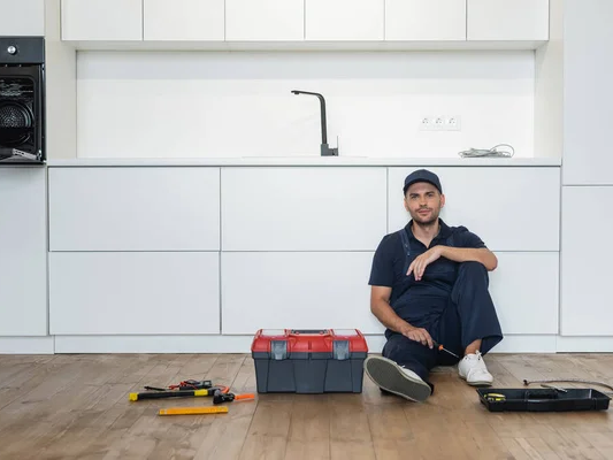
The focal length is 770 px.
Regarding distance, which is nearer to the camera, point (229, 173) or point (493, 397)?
point (493, 397)

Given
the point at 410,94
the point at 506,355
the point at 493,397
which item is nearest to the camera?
the point at 493,397

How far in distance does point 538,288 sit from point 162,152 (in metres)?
2.18

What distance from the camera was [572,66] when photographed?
373cm

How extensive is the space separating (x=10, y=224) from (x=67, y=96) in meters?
0.84

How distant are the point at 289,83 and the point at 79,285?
63.7 inches

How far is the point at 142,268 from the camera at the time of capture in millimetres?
3729

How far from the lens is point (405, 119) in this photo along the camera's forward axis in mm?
4338

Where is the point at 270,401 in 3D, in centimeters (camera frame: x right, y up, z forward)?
(-13, -61, 273)

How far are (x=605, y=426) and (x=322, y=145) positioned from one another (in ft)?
7.38

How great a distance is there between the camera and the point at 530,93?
14.2 ft

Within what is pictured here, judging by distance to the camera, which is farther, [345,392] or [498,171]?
[498,171]

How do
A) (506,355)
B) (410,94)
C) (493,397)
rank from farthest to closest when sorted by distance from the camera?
1. (410,94)
2. (506,355)
3. (493,397)

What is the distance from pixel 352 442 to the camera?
2221mm

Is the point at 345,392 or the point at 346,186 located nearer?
the point at 345,392

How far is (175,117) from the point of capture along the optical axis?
4359 mm

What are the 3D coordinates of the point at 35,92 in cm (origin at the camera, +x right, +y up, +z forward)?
(-133, 67, 375)

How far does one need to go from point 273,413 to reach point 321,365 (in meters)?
0.35

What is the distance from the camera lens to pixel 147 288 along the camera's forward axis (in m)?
3.73

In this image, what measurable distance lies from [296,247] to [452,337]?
908 millimetres

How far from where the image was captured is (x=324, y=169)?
3.72m

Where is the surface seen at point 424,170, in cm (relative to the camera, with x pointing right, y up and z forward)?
(54, 27, 350)

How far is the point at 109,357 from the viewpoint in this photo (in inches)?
145
